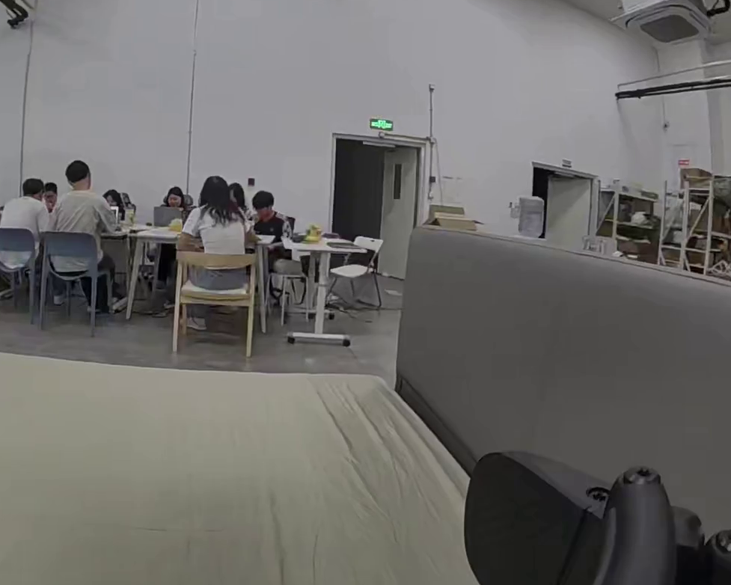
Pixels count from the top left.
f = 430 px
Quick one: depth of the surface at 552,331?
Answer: 2.4 feet
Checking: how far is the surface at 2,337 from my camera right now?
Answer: 7.5 feet
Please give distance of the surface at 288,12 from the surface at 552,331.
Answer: 21.0 feet
